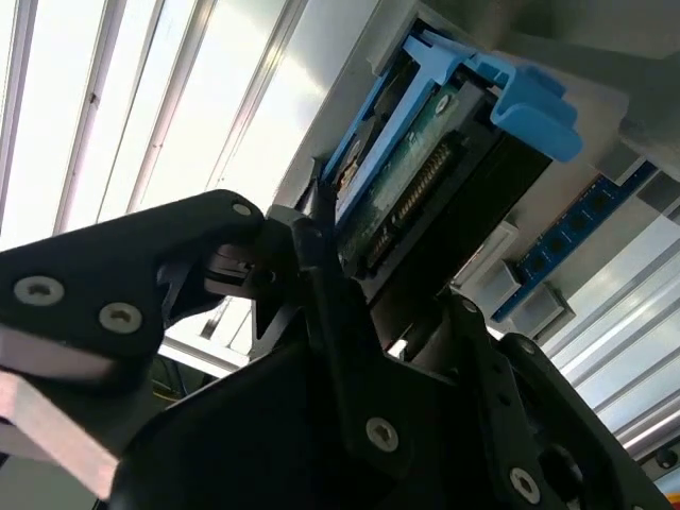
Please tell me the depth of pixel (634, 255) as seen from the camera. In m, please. 0.278 m
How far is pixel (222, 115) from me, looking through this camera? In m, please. 0.239 m
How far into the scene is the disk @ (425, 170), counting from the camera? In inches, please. 4.0 in
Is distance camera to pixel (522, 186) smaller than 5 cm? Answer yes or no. no
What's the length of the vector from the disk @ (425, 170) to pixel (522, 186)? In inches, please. 0.9 in
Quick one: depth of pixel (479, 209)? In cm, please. 9.4 cm
